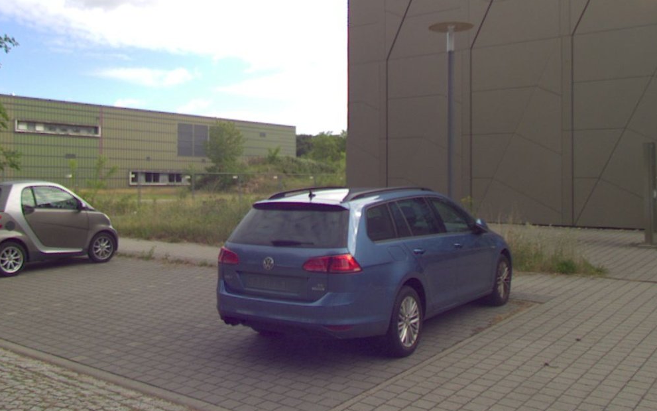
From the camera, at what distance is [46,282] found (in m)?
10.3

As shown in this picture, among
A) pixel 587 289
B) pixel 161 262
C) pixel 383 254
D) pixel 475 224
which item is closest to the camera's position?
pixel 383 254

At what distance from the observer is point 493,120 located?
62.4 feet

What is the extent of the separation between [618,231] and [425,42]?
24.3 ft

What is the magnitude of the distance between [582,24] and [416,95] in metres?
4.90

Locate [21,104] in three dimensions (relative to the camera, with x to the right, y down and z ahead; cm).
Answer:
(-3288, -1048, 6750)

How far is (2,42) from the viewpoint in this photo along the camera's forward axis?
44.3 feet

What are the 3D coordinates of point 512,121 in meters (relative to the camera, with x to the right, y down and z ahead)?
(4.98, -2.26, 18.72)

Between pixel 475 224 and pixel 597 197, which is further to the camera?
pixel 597 197

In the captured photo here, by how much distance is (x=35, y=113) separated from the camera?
68795 mm

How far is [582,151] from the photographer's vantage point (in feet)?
58.2

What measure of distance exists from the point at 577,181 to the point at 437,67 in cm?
507

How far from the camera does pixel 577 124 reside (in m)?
17.8

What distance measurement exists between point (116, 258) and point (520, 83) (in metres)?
11.8

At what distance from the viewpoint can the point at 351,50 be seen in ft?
71.0

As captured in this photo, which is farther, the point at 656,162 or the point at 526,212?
the point at 526,212

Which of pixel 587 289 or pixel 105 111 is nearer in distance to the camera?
pixel 587 289

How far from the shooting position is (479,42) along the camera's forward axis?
62.8 feet

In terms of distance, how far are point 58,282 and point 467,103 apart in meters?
12.9

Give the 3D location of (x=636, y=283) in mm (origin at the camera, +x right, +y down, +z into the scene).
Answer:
(4301, 1048, 9905)

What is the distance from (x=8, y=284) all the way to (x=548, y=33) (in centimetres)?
1463

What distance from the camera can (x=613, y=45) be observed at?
1720cm

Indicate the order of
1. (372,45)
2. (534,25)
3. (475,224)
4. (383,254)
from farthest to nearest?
(372,45) > (534,25) > (475,224) > (383,254)
